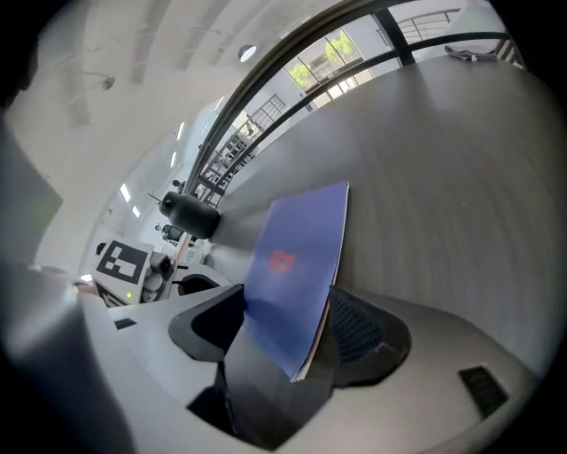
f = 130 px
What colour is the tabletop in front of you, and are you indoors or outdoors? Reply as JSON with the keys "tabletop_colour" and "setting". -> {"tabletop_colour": "grey", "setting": "indoors"}
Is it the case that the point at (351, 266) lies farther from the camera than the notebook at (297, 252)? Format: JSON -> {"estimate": false}
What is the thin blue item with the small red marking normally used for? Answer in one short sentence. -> It looks like a notebook or booklet, which is normally used for writing or reading.
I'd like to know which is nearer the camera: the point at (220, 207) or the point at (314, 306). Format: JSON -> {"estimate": "point at (314, 306)"}
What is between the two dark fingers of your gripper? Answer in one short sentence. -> A blue booklet is between the two dark gripper fingers.
